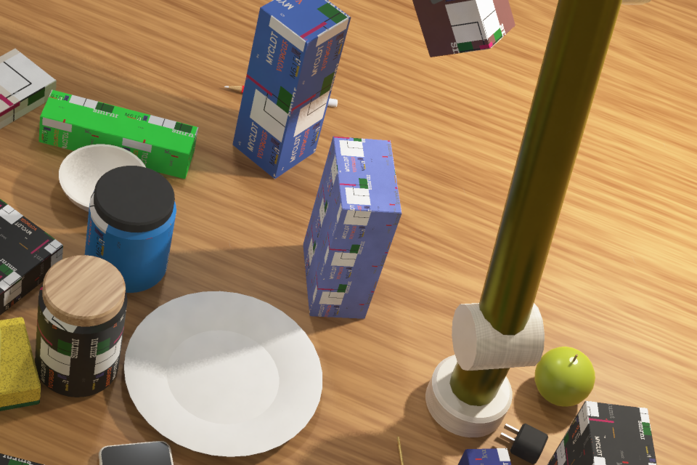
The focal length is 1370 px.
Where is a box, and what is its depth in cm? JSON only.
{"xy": [119, 130], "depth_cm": 152.5}
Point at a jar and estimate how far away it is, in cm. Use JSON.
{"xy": [132, 224], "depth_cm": 135.1}
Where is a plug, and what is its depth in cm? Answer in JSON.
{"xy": [526, 442], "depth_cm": 138.3}
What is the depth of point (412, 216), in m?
1.589
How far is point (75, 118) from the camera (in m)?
1.523
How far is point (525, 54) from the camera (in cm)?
182.2
